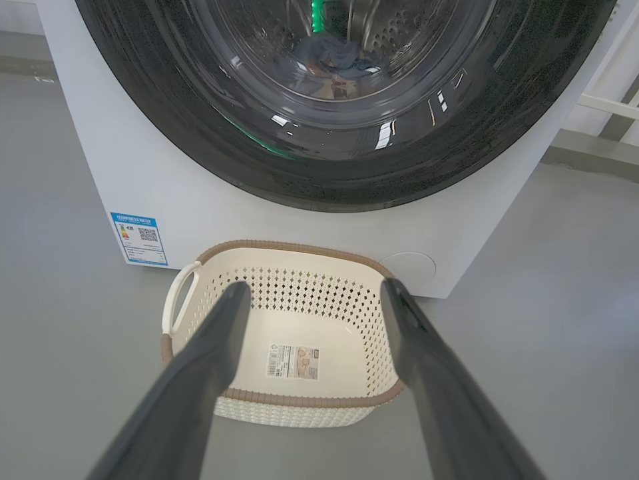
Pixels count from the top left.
Verify: the point at (x=108, y=65) has smaller depth from the camera than the point at (x=255, y=437).
=> yes
Give a pixel on the washing machine door, and its distance along the optical axis in centimetres.
=> (x=326, y=186), 38.1 cm
